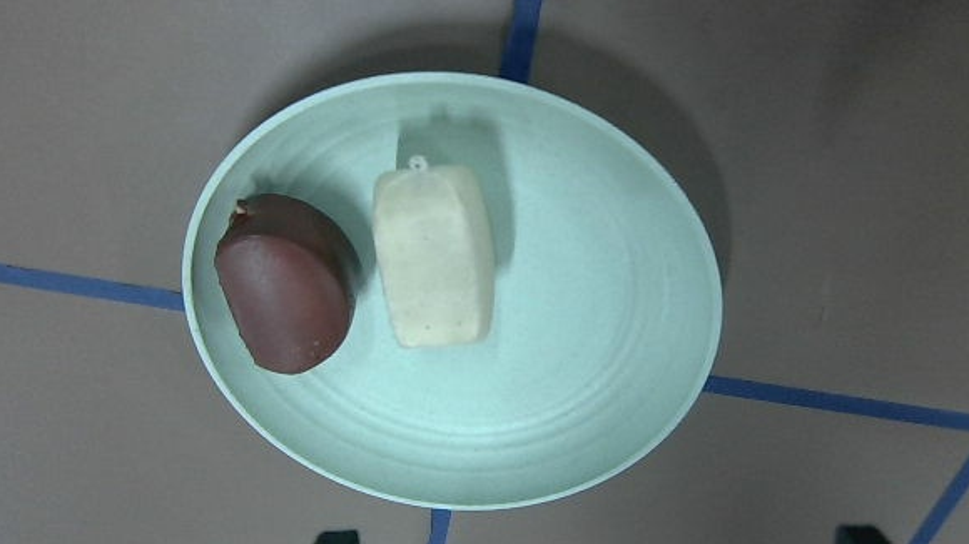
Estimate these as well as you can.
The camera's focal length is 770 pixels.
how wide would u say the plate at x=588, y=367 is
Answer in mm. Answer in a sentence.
The plate at x=588, y=367 is roughly 196 millimetres across.

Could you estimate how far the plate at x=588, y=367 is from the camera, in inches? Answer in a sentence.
The estimated depth of the plate at x=588, y=367 from the camera is 12.8 inches.

